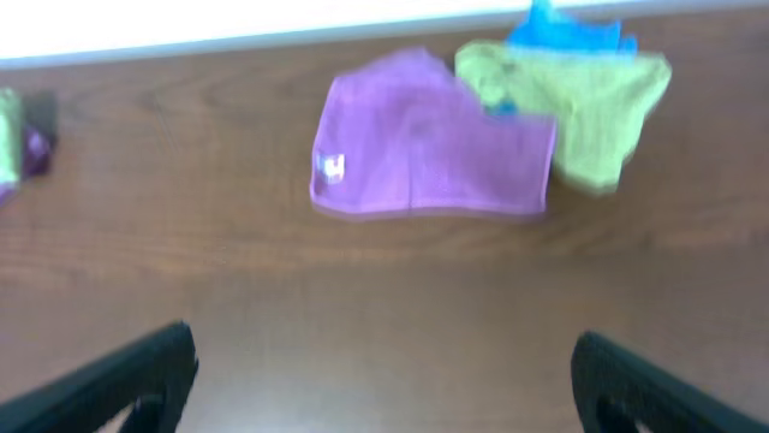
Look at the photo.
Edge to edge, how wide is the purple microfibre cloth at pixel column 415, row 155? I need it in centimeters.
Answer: That'd be about 27.7 cm.
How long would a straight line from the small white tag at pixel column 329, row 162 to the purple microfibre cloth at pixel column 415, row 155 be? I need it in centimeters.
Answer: I'd say 10.3 cm.
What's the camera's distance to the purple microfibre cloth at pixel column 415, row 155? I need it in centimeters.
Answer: Close to 46.5 cm.
